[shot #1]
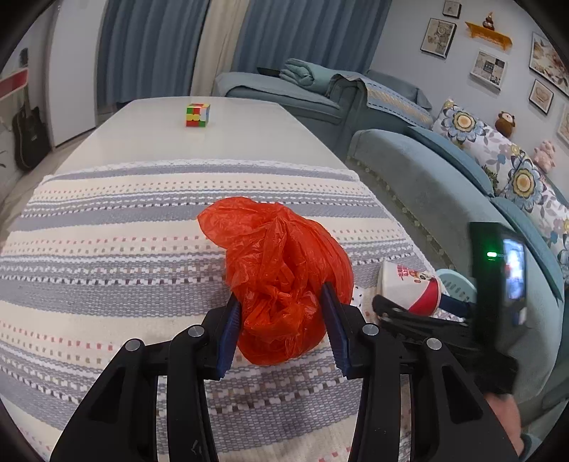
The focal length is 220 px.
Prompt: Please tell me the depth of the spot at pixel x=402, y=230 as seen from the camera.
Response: 14.2 inches.

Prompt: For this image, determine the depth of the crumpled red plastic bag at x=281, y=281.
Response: 4.6 inches.

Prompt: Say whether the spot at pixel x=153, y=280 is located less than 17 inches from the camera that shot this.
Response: Yes.

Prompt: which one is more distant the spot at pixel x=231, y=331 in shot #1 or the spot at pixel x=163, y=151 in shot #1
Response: The spot at pixel x=163, y=151 in shot #1.

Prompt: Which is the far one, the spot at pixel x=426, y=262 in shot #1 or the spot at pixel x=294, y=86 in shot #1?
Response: The spot at pixel x=294, y=86 in shot #1.

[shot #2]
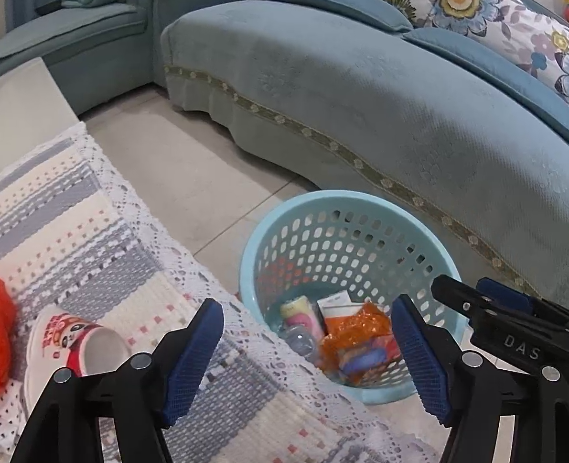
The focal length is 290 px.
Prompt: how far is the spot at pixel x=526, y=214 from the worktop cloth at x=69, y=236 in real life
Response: 28.4 inches.

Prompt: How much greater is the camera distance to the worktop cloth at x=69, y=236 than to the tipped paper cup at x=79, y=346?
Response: 3.7 inches.

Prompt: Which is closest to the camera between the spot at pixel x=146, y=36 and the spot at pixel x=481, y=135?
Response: The spot at pixel x=481, y=135.

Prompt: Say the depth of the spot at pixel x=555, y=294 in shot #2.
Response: 18.2 inches.

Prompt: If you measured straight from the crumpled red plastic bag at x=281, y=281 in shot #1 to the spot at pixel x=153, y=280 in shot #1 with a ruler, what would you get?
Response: 5.8 inches.

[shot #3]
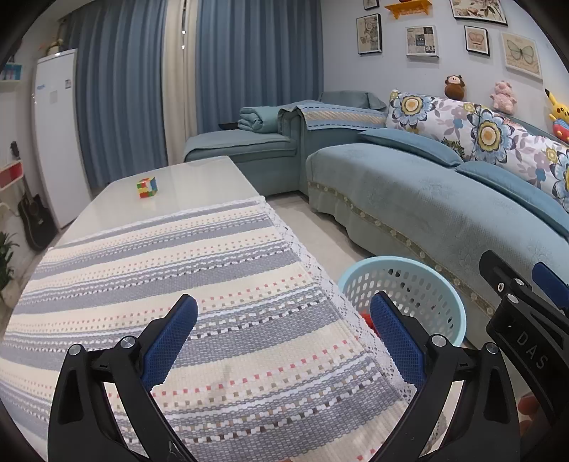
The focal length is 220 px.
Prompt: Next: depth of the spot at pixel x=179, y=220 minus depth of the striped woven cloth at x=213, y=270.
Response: 5.9 inches.

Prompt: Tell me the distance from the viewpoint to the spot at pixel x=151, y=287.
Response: 11.3 inches.

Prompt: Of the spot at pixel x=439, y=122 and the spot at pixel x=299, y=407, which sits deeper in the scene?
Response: The spot at pixel x=439, y=122.

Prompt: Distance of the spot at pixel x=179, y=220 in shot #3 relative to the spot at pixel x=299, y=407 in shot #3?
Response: 18.1 inches.

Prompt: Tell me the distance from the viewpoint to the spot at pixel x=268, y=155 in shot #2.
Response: 33.2 inches.

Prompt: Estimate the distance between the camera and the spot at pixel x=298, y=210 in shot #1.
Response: 12.4 inches.

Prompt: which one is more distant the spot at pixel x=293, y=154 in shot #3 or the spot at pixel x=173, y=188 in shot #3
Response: The spot at pixel x=293, y=154 in shot #3.

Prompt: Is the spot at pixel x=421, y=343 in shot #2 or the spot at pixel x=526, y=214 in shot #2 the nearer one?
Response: The spot at pixel x=421, y=343 in shot #2.

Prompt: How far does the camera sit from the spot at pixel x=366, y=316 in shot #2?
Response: 15.8 inches.

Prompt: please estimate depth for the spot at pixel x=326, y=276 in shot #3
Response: 12.3 inches.

